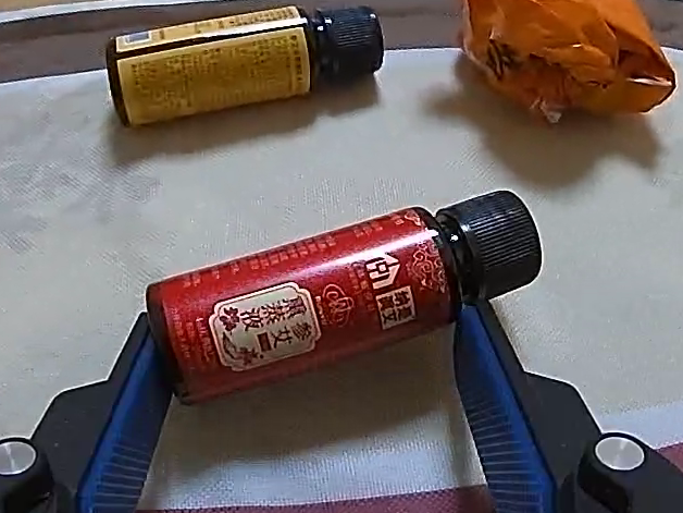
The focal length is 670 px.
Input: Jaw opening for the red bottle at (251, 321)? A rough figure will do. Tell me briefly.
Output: Close to 2 centimeters.
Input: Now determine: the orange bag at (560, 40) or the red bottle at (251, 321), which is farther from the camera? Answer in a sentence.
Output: The orange bag is further.
